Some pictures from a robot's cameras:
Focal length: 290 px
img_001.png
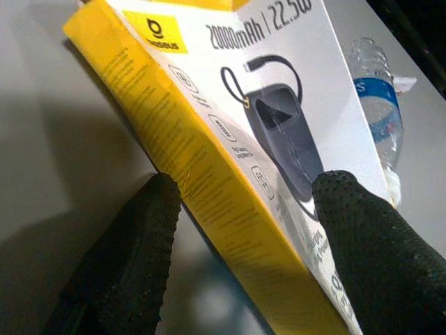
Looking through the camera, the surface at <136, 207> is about 0.076 m away.
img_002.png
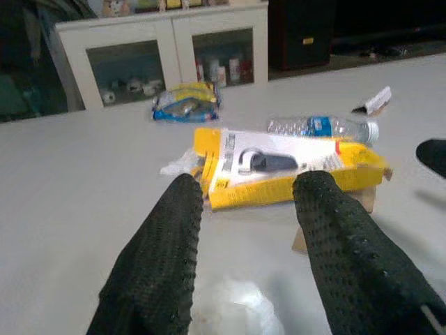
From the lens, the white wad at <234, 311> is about 0.203 m away.
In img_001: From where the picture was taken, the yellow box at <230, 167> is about 0.094 m away.
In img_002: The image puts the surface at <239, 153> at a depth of 0.350 m.
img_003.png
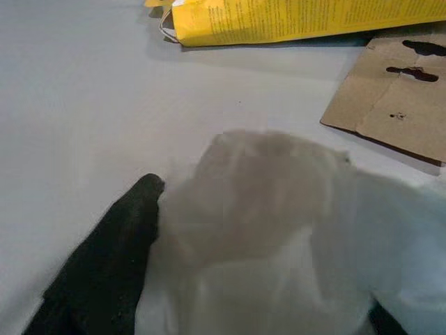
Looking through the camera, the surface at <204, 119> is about 0.128 m away.
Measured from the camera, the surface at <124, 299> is 0.067 m away.
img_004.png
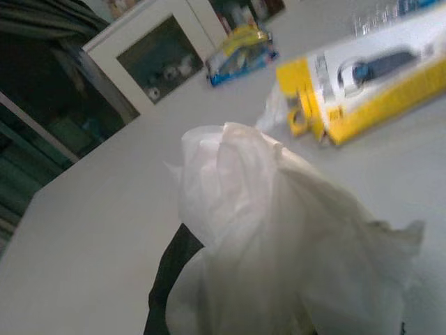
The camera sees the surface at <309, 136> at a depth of 0.291 m.
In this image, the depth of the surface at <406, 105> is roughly 0.236 m.
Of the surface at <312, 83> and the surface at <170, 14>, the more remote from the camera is the surface at <170, 14>.
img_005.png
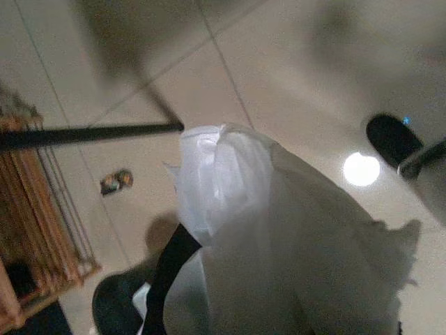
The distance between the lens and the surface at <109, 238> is 0.923 m.
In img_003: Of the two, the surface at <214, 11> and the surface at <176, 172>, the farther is the surface at <214, 11>.
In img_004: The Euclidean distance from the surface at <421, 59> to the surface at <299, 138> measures 0.130 m.
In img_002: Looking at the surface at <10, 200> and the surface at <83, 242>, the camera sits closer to the surface at <83, 242>.
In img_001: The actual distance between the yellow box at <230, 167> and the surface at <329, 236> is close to 0.039 m.
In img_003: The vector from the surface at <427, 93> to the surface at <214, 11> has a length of 0.110 m.
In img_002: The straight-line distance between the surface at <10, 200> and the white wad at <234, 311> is 0.323 m.
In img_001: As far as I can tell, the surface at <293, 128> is 0.161 m from the camera.
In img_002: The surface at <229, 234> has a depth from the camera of 0.273 m.
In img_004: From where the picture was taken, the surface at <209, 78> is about 0.545 m away.
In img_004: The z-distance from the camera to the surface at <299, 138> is 0.295 m.
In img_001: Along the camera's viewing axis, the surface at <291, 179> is 0.151 m out.
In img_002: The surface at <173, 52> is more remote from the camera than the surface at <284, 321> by 0.790 m.
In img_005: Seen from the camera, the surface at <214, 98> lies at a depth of 0.671 m.
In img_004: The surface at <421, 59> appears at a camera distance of 0.256 m.
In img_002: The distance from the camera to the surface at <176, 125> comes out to 0.532 m.
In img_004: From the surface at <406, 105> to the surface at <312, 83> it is 0.093 m.
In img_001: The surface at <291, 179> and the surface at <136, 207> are 0.096 m apart.
